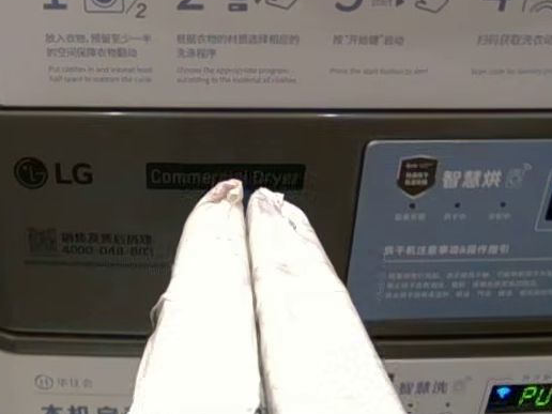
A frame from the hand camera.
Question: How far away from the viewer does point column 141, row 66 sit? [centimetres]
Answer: Roughly 31.6 cm from the viewpoint.

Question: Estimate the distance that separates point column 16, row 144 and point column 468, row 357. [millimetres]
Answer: The distance is about 277 mm.

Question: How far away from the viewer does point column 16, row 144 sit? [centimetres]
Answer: That's 32.6 cm.

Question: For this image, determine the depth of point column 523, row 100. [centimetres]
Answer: The camera is 34.6 cm from point column 523, row 100.

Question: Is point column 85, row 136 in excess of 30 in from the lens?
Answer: nope

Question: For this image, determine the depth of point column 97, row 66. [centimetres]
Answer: Close to 31.3 cm.

